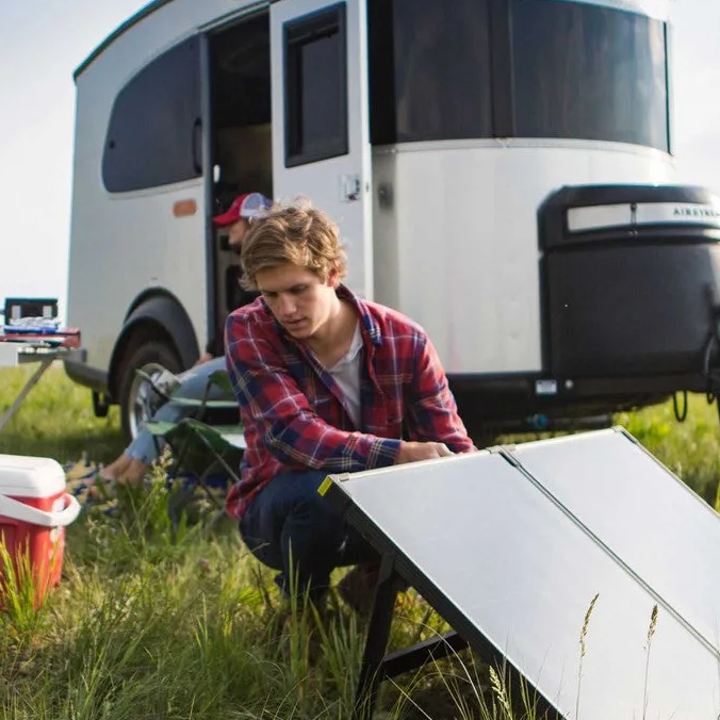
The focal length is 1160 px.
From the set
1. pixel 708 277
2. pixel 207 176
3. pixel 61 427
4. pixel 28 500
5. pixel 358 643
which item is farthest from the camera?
pixel 61 427

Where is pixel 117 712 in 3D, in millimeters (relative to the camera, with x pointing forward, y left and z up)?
(2571, 535, -777)

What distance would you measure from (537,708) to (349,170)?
10.8ft

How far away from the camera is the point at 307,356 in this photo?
123 inches

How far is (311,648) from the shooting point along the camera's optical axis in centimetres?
297

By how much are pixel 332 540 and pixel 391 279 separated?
242cm

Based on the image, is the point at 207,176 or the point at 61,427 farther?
the point at 61,427

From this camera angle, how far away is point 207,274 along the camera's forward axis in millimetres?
6175

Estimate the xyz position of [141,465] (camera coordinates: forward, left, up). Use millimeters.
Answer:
(5202, 977, -473)

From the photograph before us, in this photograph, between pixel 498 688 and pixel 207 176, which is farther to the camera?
pixel 207 176

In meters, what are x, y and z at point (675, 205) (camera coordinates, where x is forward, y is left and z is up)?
(5.05, -1.38, 0.68)

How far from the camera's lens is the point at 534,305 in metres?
5.10

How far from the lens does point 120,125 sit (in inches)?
283

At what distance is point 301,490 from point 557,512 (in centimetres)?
65

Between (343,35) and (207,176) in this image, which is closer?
(343,35)

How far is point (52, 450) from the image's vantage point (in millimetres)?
7290

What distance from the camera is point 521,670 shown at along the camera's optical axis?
2.19m

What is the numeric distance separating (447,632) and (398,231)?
2527mm

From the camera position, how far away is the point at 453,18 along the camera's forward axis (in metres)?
5.18

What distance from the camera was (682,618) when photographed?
2615 mm

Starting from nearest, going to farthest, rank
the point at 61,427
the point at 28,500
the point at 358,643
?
the point at 358,643, the point at 28,500, the point at 61,427

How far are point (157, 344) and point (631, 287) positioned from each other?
9.46ft

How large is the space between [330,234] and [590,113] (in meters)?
2.63
